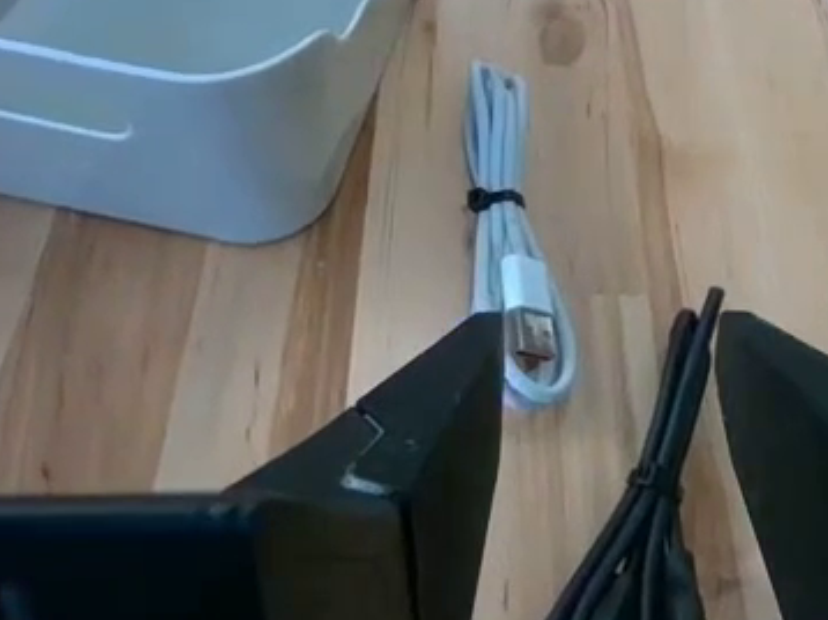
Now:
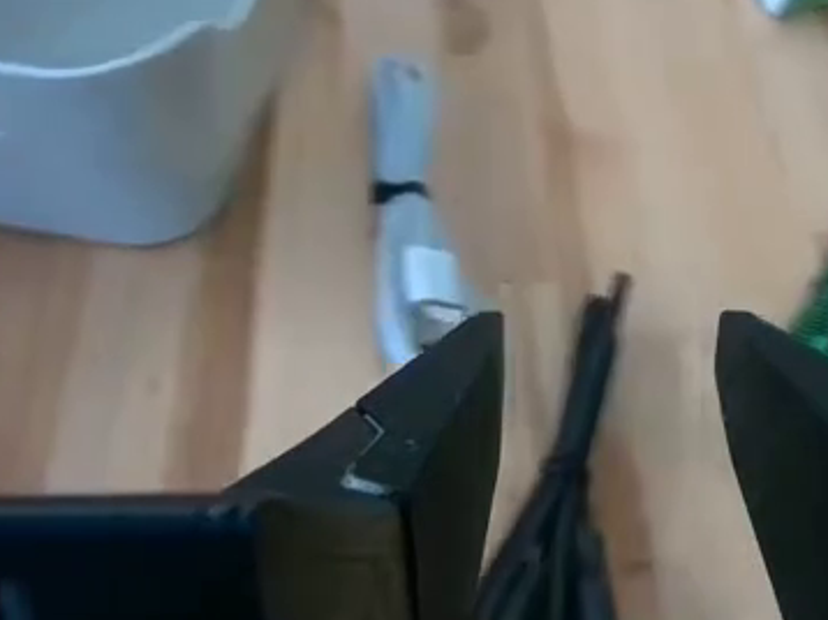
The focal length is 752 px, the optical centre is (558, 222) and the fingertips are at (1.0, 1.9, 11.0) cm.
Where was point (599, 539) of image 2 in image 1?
[689, 556]
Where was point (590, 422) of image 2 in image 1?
[682, 437]
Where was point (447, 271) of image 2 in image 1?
[540, 280]
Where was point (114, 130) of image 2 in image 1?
[236, 133]
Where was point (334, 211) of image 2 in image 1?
[431, 215]
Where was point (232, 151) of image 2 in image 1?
[337, 154]
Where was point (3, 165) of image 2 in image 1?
[136, 163]
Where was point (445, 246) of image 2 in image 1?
[538, 255]
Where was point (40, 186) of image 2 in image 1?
[166, 184]
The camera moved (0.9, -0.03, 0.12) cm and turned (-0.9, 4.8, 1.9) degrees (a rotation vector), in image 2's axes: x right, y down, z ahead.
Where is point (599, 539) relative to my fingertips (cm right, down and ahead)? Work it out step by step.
Same point in image 1: (689, 556)
Lens distortion: small
With the camera's turn undone = (689, 556) rotated by (0.9, -4.8, -1.9) degrees = (635, 535)
Disparity in x = 635 - 599 = 36 px
Pixels from centre = 635 - 558 = 77 px
Depth = (focal length * move right - pixels from centre * move ahead) / disparity = (752 * 0.9 - 77 * 0.12) / 36 = (676.8 - 9.24) / 36 = 667.56 / 36 = 18.5 cm
Right of the camera = (x - centre x) * depth / focal length = (599 - 558) * 18.5 / 752 = 1.0 cm
Down from the camera = (y - centre y) * depth / focal length = (539 - 222) * 18.5 / 752 = 7.8 cm
From the fingertips = (right, down, depth) - fingertips = (1.0, 7.8, 18.5) - (1.0, 1.9, 11.0) = (0.0, 5.9, 7.5) cm
Between the fingers? no
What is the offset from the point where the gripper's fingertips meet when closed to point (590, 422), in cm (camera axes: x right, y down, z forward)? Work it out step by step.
Same point in image 1: (682, 437)
Lens distortion: small
With the camera's turn undone = (682, 437) rotated by (0.9, -4.8, -1.9) degrees = (624, 419)
Disparity in x = 624 - 590 = 34 px
Pixels from centre = 624 - 558 = 66 px
Depth = (focal length * move right - pixels from centre * move ahead) / disparity = (752 * 0.9 - 66 * 0.12) / 34 = (676.8 - 7.92) / 34 = 668.88 / 34 = 19.7 cm
Right of the camera = (x - centre x) * depth / focal length = (590 - 558) * 19.7 / 752 = 0.8 cm
Down from the camera = (y - centre y) * depth / focal length = (422 - 222) * 19.7 / 752 = 5.2 cm
From the fingertips = (right, down, depth) - fingertips = (0.8, 5.2, 19.7) - (1.0, 1.9, 11.0) = (-0.2, 3.3, 8.7) cm
Between the fingers? no
